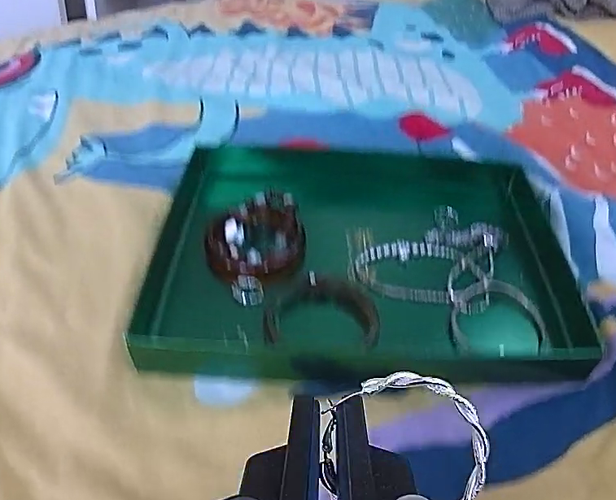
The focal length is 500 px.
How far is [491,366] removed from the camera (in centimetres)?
27.9

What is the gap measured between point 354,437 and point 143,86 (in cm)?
61.9

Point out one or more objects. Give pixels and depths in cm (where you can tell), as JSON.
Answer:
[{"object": "silver bead chain", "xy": [417, 264]}, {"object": "brown amber-like bangle", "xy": [256, 244]}, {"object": "dark bangle", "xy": [321, 312]}, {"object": "green tray", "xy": [553, 252], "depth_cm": 36.0}, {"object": "thin silver bangle", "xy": [497, 324]}, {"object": "twisted silver hoop", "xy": [465, 413]}]

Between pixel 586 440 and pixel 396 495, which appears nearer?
pixel 396 495

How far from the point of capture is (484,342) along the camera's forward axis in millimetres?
318

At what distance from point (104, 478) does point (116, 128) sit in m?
0.404

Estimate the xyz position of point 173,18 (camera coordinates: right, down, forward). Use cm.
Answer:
(-26.2, -45.1, 87.6)

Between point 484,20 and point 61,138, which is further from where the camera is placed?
point 484,20

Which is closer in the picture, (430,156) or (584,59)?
(430,156)

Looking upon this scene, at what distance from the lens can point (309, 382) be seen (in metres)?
0.291

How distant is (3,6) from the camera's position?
5.330ft

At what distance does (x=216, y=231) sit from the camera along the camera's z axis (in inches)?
14.87

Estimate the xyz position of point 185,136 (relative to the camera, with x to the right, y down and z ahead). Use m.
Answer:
(-0.129, -0.120, 0.509)

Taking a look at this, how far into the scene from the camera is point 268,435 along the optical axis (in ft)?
0.877

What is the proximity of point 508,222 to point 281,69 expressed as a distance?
366mm

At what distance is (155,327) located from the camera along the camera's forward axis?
31.7 centimetres

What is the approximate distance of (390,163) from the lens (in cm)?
43.9

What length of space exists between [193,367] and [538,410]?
8.43 inches
